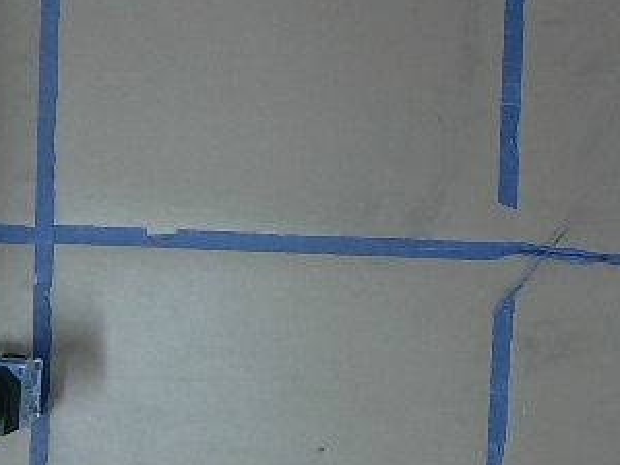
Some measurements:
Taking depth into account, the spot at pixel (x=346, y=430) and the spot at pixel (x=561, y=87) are 21 cm apart.
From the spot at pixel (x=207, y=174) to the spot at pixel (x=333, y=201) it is 7 cm.
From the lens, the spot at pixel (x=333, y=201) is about 50 cm away.
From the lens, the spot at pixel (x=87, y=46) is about 52 cm away.
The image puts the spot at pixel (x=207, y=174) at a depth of 51 cm.
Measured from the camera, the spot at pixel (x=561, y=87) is 48 cm away.
